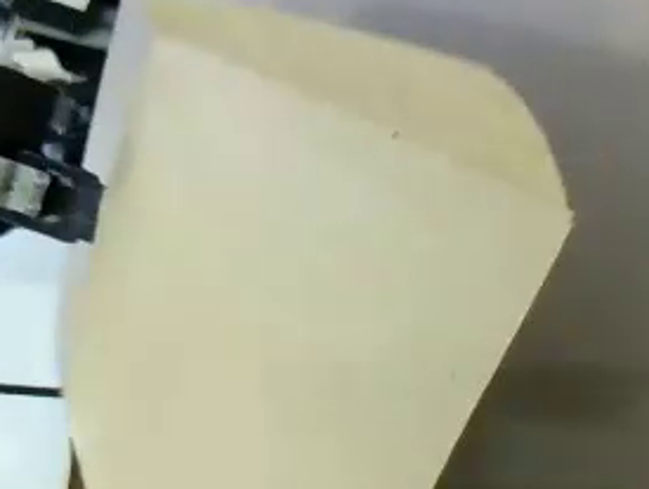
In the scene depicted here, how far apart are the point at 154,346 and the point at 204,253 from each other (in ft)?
0.135

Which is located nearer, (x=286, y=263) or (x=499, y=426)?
(x=286, y=263)

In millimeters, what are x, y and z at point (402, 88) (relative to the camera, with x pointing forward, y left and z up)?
(157, -14, 29)

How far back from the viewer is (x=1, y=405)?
3.908ft

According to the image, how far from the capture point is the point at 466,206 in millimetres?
139

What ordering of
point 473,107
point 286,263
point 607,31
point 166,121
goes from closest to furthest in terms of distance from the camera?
1. point 473,107
2. point 286,263
3. point 607,31
4. point 166,121

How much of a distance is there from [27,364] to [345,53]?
1691 mm

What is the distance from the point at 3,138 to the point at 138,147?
0.110 meters

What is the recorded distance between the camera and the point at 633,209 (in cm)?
20.1

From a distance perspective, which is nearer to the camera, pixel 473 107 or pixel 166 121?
pixel 473 107

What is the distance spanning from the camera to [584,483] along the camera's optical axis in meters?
0.203

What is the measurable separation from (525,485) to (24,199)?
24.8cm

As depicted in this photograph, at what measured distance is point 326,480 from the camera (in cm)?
15.6

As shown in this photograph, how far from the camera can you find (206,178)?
0.795 ft

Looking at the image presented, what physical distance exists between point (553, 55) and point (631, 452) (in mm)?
113

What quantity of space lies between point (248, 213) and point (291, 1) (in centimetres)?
23.0

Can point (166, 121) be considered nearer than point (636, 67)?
No

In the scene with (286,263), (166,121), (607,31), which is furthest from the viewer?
(166,121)

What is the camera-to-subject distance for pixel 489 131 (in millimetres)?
135

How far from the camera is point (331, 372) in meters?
0.163

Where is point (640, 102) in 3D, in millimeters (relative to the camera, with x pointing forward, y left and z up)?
(203, -79, 37)

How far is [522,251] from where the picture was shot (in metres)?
0.126

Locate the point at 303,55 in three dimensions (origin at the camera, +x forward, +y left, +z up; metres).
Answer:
(0.194, 0.005, 0.044)
